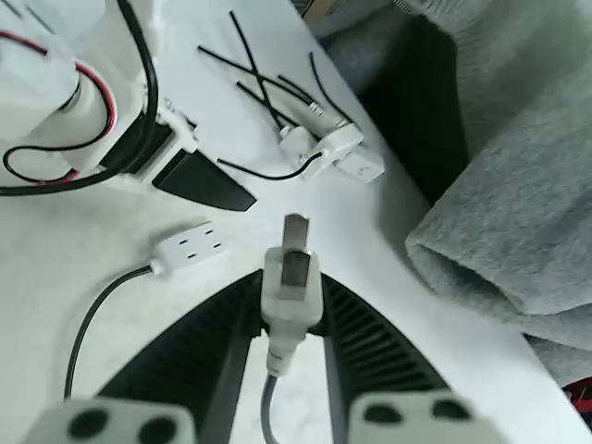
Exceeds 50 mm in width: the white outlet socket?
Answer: No
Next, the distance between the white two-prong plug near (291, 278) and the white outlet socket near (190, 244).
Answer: 203 mm
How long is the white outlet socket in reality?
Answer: 57 mm
